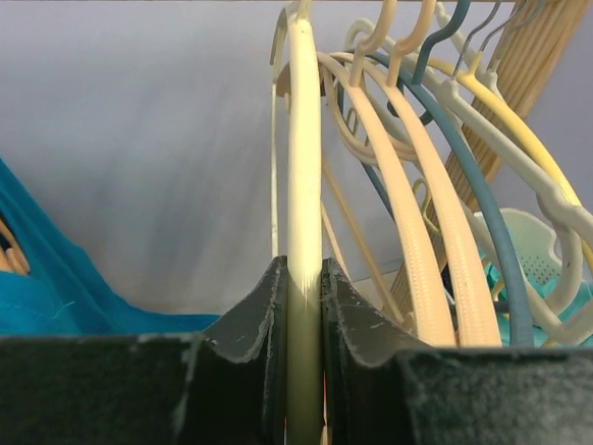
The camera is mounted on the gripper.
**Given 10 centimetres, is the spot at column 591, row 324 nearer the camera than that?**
No

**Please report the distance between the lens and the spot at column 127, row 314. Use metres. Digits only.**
0.543

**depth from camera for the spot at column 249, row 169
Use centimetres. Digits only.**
57.1

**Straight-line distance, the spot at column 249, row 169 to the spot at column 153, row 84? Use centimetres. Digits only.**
17.5

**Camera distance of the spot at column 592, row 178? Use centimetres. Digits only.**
57.3

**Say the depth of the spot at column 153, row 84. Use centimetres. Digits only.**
44.7

